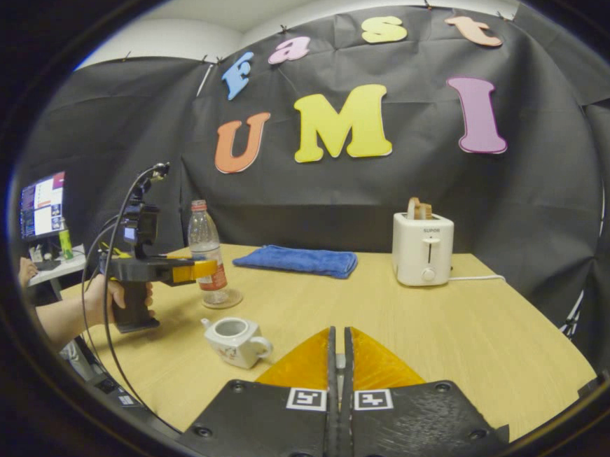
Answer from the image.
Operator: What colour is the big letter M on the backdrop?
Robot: Yellow
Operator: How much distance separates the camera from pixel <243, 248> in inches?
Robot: approximately 33.7 inches
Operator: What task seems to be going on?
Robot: Handling tabletop items with hand-held grippers
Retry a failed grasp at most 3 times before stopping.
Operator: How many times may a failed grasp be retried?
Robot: 3 times
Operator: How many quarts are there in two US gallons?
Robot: 8 quarts
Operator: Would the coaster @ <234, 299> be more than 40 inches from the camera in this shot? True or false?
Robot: false
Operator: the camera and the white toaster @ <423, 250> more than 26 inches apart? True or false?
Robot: false
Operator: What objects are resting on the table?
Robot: Toaster, bottle, coaster, cloth and a small pot or cup
